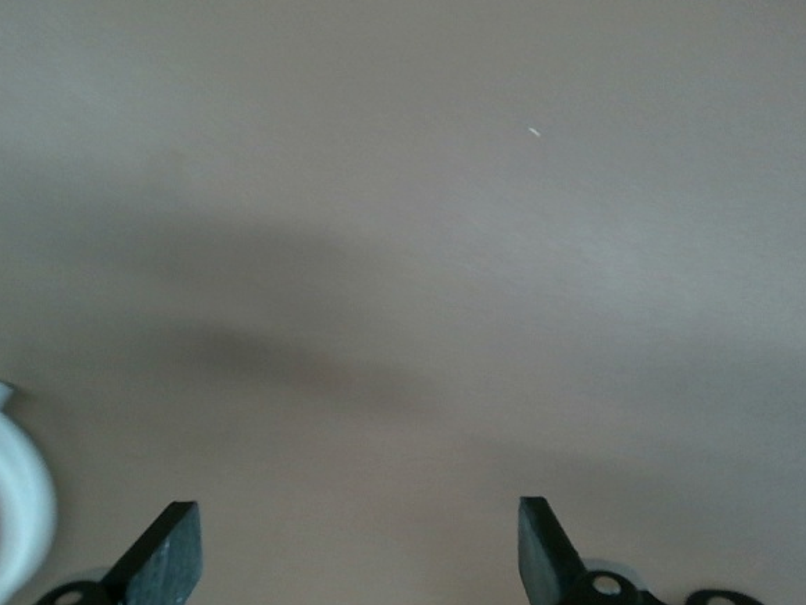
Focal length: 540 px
Q1. In this wrist-cam shot, is the white lip right of the fingers?
A1. no

Q2. How far forward along the gripper's axis does the white lip sit relative to the gripper's fingertips?
A2. 15.9 centimetres

